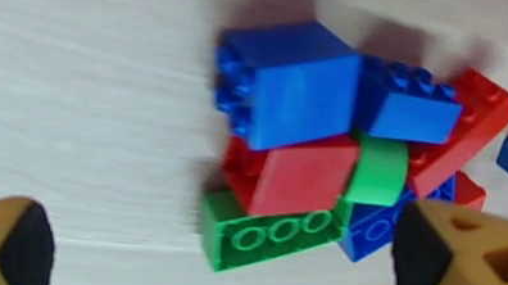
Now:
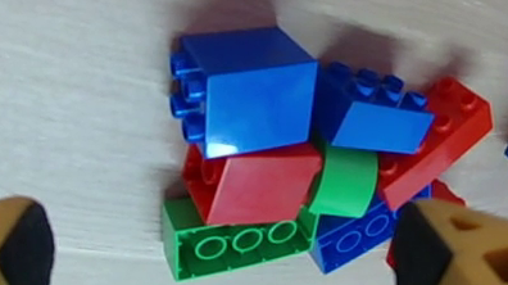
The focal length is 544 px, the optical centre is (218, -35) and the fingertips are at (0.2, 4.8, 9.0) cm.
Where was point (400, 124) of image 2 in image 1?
[431, 115]
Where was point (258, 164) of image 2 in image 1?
[299, 155]
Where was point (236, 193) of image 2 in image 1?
[277, 183]
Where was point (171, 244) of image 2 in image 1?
[210, 236]
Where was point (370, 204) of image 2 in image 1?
[400, 193]
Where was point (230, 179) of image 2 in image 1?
[272, 170]
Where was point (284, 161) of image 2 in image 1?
[323, 151]
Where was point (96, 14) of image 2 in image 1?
[145, 10]
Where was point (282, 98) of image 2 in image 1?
[326, 90]
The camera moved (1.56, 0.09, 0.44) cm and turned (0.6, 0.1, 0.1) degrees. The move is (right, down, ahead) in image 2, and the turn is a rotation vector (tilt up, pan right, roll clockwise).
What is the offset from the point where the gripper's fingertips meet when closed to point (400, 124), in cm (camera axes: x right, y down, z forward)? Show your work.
Match in image 1: (431, 115)
Lens distortion: too large to triangulate
Estimated depth: about 19.6 cm
Right of the camera: about 7.1 cm
Down from the camera: about 6.2 cm
Offset = (right, down, depth) - fingertips = (7.1, 6.2, 19.6) - (0.2, 4.8, 9.0) = (6.9, 1.4, 10.6) cm
Between the fingers? no
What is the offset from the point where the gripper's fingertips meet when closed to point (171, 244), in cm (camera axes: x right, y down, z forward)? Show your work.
Match in image 1: (210, 236)
Lens distortion: too large to triangulate
Estimated depth: about 19.0 cm
Right of the camera: about -1.9 cm
Down from the camera: about 10.9 cm
Offset = (right, down, depth) - fingertips = (-1.9, 10.9, 19.0) - (0.2, 4.8, 9.0) = (-2.1, 6.1, 10.0) cm
Between the fingers? no
